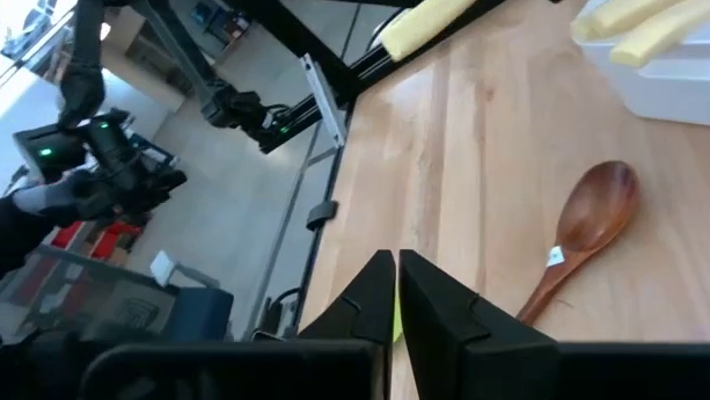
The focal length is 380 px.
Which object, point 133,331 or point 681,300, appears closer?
point 681,300

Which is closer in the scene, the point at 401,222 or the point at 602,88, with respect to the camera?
the point at 602,88

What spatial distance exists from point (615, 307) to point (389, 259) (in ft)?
0.647

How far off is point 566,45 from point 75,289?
1.897 m

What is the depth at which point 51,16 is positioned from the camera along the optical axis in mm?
4366

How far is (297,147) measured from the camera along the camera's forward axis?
3.234 metres

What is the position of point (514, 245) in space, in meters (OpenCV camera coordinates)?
(0.124, 0.035, 0.290)

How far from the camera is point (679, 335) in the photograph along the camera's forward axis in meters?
0.194

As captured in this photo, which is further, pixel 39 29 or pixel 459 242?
pixel 39 29

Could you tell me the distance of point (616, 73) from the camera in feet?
0.763

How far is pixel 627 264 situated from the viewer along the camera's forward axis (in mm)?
228

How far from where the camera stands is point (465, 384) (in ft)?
0.187

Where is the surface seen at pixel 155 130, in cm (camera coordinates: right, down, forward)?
(-287.7, -100.2, 540.1)

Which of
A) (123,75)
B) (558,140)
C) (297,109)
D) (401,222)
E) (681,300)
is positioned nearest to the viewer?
(681,300)

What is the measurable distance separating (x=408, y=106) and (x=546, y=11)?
18.8 centimetres

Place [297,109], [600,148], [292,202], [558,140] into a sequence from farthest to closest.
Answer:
1. [292,202]
2. [297,109]
3. [558,140]
4. [600,148]

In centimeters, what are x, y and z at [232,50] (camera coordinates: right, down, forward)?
(-172.5, -209.8, 526.2)

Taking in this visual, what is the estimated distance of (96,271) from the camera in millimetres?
1613

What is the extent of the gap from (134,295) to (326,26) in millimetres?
3080

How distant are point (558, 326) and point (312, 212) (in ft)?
1.175

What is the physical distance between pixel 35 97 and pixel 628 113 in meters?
5.967

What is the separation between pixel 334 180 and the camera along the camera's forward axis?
556mm

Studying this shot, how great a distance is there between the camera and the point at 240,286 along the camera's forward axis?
2.613m
